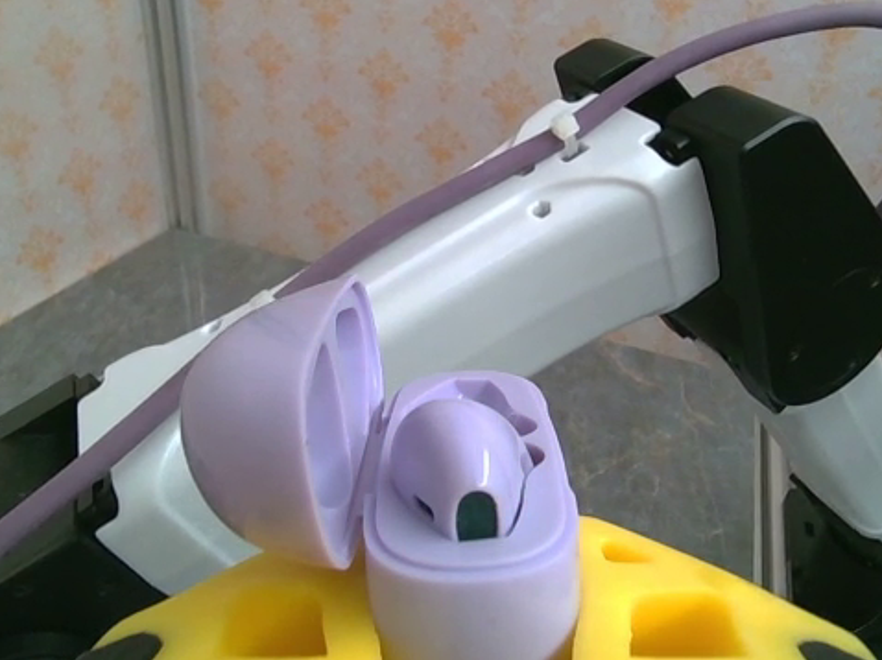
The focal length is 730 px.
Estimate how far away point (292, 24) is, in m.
0.784
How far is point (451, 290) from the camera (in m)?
0.186
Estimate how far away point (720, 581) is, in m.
0.070
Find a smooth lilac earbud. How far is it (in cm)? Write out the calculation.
Position in the image: (462, 463)
Edges: (460, 399), (460, 539)
Size in the image = 539 - 399 = 140 px
Real size ≈ 1.2 cm
Distance = focal length × real size / size in the image = 730 × 1.2 / 140 = 6.3 cm
